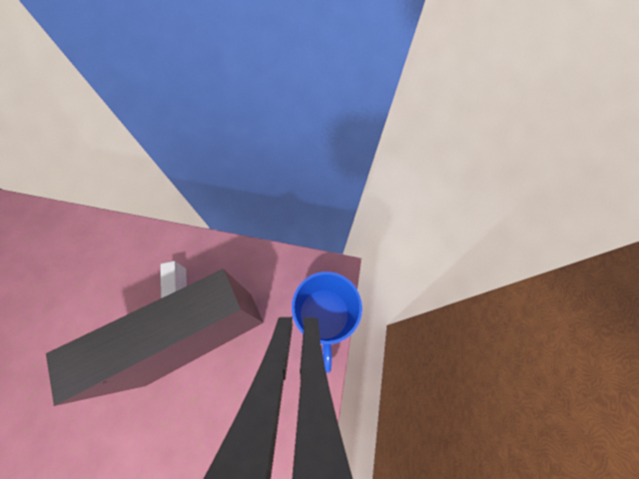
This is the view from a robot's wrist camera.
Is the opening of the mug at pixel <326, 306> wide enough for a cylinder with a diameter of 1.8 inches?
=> Yes.
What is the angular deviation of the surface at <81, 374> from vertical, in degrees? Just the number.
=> 90
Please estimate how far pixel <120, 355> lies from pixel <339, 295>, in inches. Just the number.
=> 11.8
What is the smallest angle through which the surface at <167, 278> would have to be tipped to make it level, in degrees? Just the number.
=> 0
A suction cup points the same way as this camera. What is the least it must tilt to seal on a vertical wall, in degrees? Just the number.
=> 68
